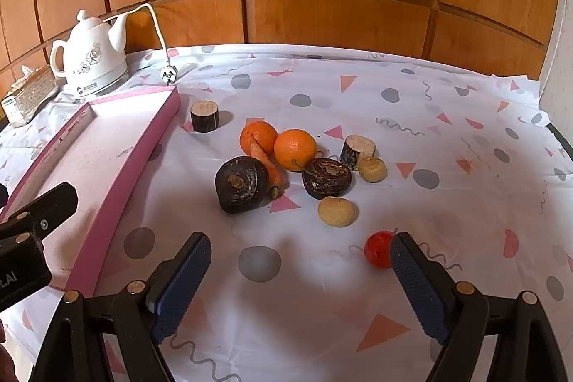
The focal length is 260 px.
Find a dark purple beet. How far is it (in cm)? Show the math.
Position in the image: (242, 180)
Edges: (236, 157), (249, 209)
Size in pixels = sqrt((249 - 236)^2 + (209 - 157)^2) = 54 px
Actual size ≈ 4.5 cm
Depth = focal length * actual size / size in pixels = 260 * 4.5 / 54 = 21.7 cm
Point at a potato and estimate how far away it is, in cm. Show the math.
Position in the image: (336, 212)
Edges: (317, 209), (355, 215)
Size in pixels = sqrt((355 - 317)^2 + (215 - 209)^2) = 38 px
Actual size ≈ 3.0 cm
Depth = focal length * actual size / size in pixels = 260 * 3.0 / 38 = 20.5 cm
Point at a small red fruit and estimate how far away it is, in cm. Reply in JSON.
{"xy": [375, 250], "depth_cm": 16.5}
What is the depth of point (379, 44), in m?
0.48
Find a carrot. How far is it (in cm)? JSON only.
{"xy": [255, 150], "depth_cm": 23.5}
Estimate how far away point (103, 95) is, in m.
0.38
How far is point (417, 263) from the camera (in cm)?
8.1
